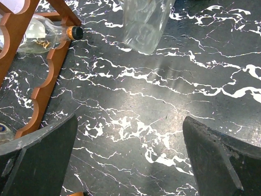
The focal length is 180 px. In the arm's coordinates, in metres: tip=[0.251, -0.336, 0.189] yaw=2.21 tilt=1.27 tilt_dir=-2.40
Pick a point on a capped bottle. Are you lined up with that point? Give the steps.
Capped bottle: at (38, 35)
Where the gripper would land, going straight down: (160, 144)
Offset right in the picture ≈ -0.297 m
Offset up in the picture ≈ 0.282 m
Picture right, in the arm's axes = (cos(yaw), sin(yaw)) = (cos(2.21), sin(2.21)) = (-0.597, 0.803)
Picture up, in the arm's axes = (-sin(yaw), cos(yaw)) = (-0.803, -0.597)
Move = offset right × picture right + offset up × picture up = -0.297 × (-0.597, 0.803) + 0.282 × (-0.803, -0.597) = (-0.049, -0.407) m
New position = tip + move = (0.251, -0.336) + (-0.049, -0.407) = (0.202, -0.743) m
Length of the move = √((-0.049)² + (-0.407)²) = 0.410 m
Lined up (within 0.02 m)? 0.410 ≥ 0.02, so no
